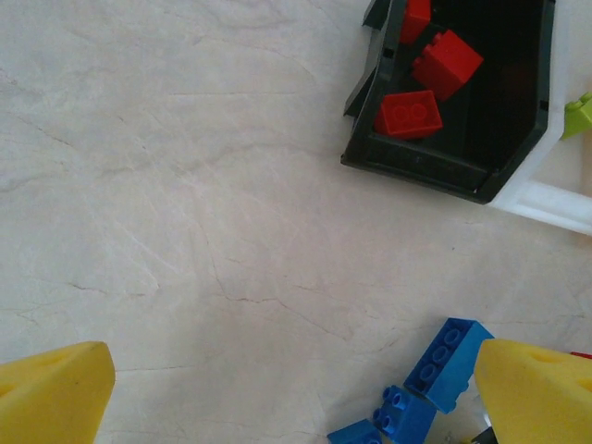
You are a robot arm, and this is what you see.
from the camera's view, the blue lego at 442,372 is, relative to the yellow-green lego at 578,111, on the left.
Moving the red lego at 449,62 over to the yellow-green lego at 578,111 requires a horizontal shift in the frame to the right.
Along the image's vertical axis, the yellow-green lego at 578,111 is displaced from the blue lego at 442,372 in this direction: up.
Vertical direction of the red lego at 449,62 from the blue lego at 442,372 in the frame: up
